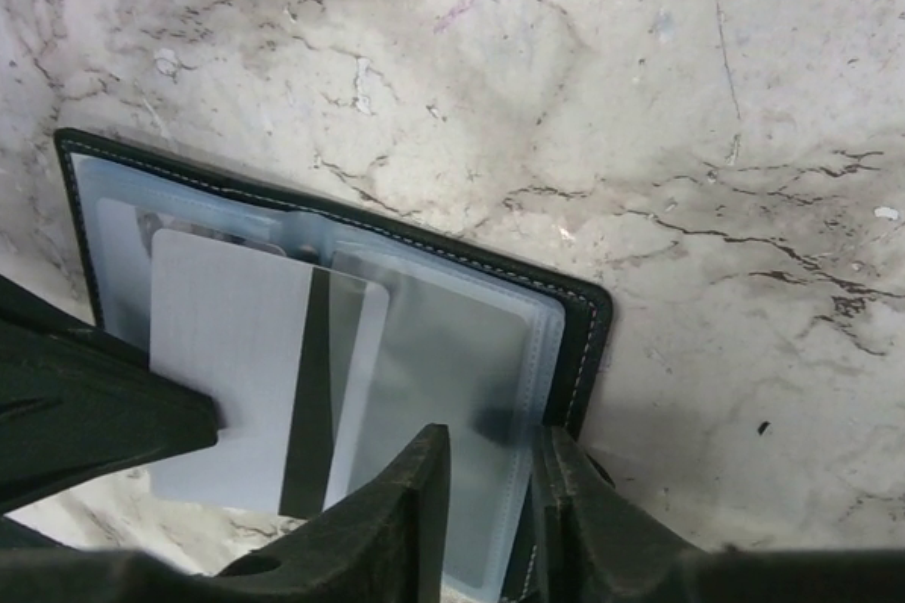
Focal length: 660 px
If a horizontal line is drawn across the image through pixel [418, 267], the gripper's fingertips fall below it.
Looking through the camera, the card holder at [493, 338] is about 0.154 meters away.
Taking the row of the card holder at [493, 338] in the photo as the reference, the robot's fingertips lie below it.
